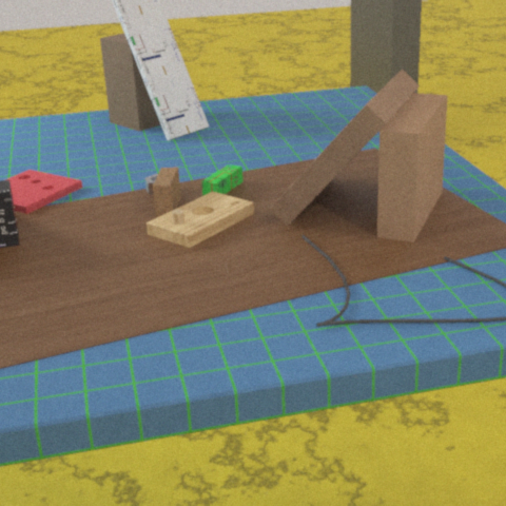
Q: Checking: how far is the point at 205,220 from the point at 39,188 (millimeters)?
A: 210
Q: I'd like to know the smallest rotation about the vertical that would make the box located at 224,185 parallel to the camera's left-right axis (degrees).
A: 62
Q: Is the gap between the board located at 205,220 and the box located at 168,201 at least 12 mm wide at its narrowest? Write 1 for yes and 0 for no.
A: 0
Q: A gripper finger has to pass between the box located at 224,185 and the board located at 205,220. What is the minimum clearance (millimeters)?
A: 7
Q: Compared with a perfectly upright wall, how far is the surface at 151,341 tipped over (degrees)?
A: 90
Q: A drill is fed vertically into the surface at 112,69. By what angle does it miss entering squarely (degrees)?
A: 90
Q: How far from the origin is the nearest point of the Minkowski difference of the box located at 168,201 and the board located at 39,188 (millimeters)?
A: 99
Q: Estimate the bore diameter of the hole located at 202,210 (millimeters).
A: 21
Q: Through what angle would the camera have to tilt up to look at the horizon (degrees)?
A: 26
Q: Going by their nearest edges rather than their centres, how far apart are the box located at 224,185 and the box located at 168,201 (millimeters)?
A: 22
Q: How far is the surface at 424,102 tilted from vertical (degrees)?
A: 90
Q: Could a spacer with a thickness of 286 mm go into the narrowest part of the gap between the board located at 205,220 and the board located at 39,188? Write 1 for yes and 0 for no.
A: 0
